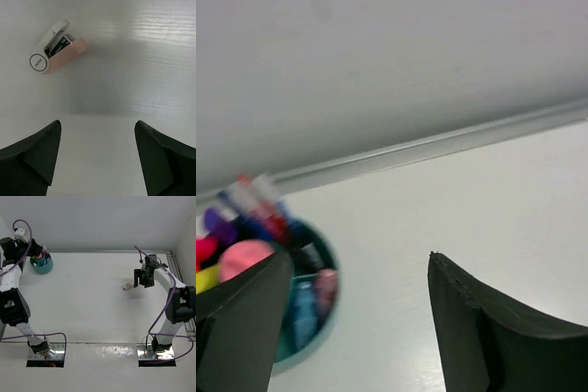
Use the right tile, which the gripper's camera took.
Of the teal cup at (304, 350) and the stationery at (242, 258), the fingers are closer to the stationery.
